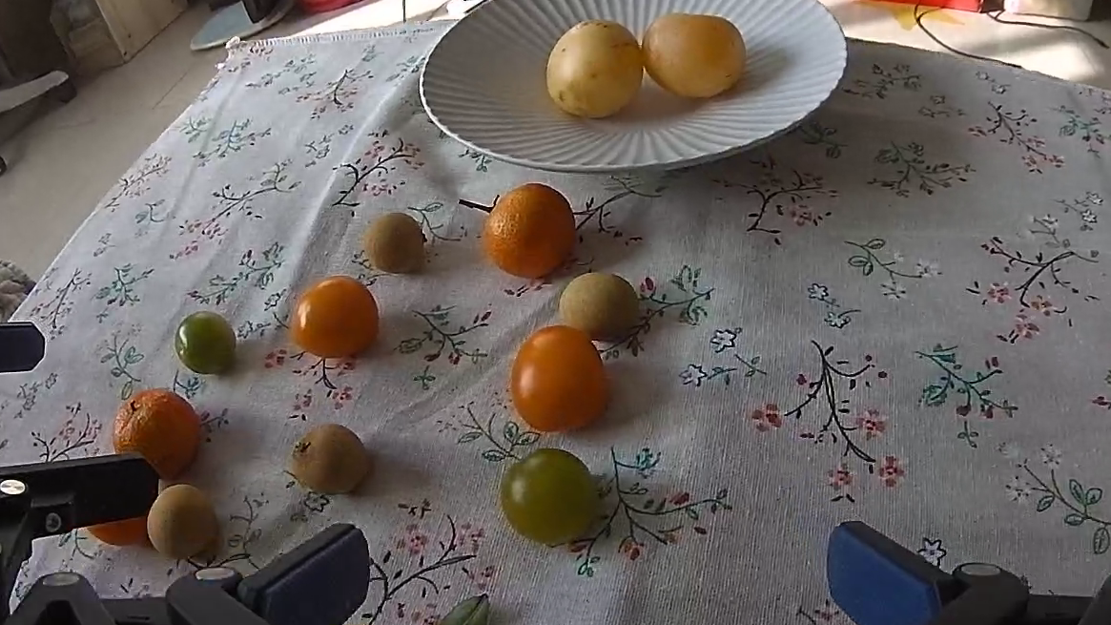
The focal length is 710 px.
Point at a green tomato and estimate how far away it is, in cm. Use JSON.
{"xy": [547, 492], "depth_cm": 20.5}
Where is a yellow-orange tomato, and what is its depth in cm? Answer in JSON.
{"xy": [558, 385], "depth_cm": 22.7}
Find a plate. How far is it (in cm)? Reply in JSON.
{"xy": [484, 74], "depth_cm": 34.5}
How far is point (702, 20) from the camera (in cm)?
30.5
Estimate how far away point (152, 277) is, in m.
0.317
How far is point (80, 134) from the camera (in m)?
1.219
